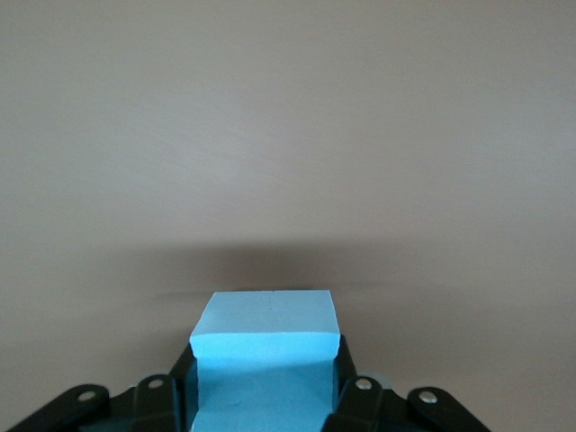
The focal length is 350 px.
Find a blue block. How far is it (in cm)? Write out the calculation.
Location: (265, 346)
Edge pixels: (197, 361), (333, 361)
Size in pixels = 333 - 197 = 136 px
True size ≈ 5.3 cm
Distance from the camera = focal length · true size / size in pixels = 350 · 5.3 / 136 = 13.6 cm
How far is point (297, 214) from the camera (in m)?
0.221
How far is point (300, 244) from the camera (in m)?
0.221
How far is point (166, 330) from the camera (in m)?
0.214
